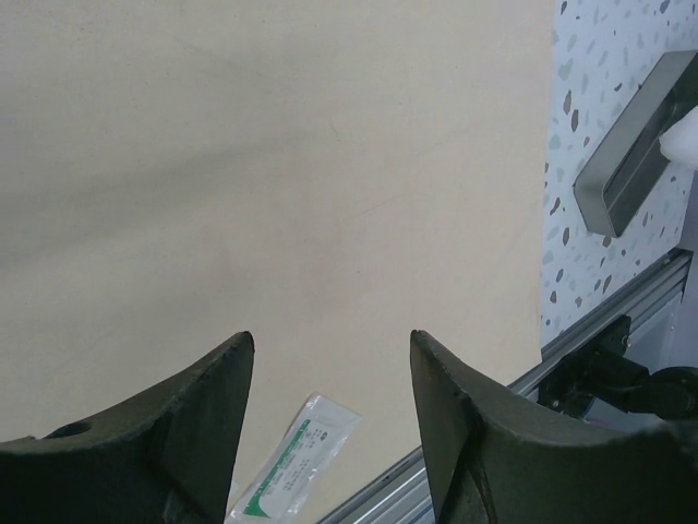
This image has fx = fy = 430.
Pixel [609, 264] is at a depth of 532 mm.
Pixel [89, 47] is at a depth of 176 mm.
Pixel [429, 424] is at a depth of 115 mm.
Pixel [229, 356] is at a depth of 117 mm.
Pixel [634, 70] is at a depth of 428 mm.
